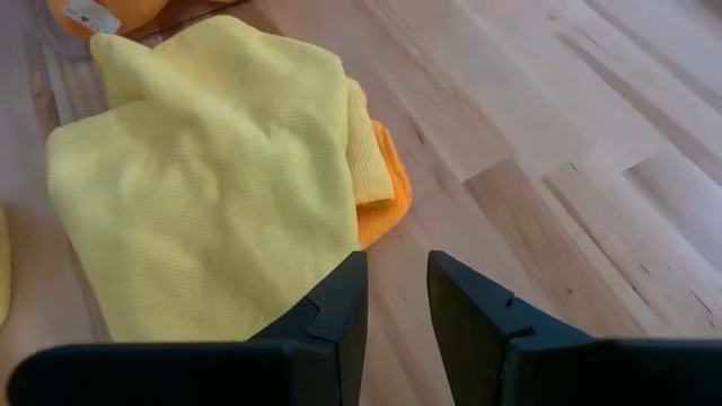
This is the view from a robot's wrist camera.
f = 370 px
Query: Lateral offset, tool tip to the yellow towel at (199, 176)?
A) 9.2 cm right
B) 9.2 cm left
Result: B
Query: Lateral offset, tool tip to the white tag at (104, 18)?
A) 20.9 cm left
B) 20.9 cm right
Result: A
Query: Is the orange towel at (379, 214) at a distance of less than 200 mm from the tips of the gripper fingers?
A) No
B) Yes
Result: B
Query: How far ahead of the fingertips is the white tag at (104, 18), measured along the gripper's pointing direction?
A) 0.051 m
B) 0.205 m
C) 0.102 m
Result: B
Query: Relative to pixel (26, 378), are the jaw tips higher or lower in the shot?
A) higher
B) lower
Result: A
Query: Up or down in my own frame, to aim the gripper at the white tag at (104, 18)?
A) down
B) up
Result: B
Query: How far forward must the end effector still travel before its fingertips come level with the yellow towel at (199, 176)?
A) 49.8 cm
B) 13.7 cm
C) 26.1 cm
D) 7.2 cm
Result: D
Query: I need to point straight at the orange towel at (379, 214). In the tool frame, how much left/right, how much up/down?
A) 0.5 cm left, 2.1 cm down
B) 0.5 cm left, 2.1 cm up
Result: A
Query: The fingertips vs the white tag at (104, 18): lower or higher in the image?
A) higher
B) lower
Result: B
